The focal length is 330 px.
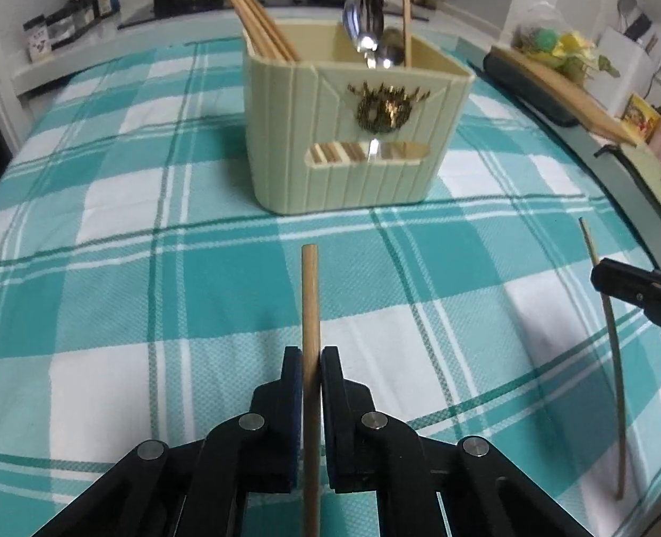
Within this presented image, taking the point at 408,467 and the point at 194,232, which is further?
the point at 194,232

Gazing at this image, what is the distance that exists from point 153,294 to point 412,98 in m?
0.214

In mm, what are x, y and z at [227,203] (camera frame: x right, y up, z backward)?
(-82, 53, -251)

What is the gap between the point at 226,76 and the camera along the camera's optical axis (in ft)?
1.312

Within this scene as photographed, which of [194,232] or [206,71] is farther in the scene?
[206,71]

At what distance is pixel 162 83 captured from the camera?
1.255ft

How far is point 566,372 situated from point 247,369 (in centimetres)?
23.9

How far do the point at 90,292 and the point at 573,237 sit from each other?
46.1 centimetres

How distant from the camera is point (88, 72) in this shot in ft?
1.373

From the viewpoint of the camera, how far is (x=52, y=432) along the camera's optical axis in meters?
0.128

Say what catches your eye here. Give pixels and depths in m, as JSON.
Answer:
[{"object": "holder", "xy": [353, 145], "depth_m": 0.220}]

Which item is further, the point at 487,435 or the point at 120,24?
the point at 120,24

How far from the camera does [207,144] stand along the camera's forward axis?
295 mm

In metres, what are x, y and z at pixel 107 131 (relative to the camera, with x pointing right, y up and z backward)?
(-0.265, 0.168, -0.302)

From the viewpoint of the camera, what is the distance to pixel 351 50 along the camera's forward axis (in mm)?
252

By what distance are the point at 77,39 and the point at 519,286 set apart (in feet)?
3.144

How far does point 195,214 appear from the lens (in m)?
0.241

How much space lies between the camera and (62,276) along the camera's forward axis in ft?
0.625
